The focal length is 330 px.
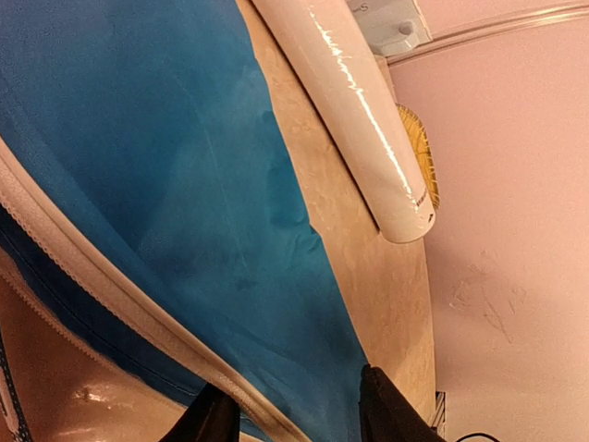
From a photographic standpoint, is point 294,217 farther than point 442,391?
No

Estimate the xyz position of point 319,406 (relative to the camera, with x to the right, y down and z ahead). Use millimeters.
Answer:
(17, 124, 194)

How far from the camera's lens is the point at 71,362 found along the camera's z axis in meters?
0.092

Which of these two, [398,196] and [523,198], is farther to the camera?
[523,198]

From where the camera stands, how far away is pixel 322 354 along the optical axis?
0.707 feet

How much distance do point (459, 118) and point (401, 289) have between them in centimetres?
39.0

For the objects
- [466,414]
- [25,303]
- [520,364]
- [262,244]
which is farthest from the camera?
[466,414]

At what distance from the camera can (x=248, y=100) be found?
19.6 cm

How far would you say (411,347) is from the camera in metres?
0.410

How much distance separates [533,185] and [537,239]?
0.100m

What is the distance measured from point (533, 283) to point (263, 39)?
601mm

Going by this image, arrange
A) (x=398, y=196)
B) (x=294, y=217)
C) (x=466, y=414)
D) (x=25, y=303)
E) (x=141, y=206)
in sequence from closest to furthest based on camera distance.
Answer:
(x=25, y=303)
(x=141, y=206)
(x=294, y=217)
(x=398, y=196)
(x=466, y=414)

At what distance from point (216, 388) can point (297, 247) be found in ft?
0.470

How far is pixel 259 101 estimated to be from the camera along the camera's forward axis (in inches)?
8.17

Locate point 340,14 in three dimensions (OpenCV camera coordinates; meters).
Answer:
(0.036, -0.160, 0.216)

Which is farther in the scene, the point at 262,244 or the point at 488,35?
the point at 488,35

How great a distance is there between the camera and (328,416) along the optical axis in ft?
0.653

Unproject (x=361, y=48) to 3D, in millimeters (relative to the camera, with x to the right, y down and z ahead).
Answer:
(53, -138, 233)

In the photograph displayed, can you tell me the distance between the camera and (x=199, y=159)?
15.2cm

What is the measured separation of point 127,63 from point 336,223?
203mm

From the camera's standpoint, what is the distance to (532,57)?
47.7cm

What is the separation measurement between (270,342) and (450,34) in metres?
0.680

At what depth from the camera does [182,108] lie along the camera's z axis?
0.145 m
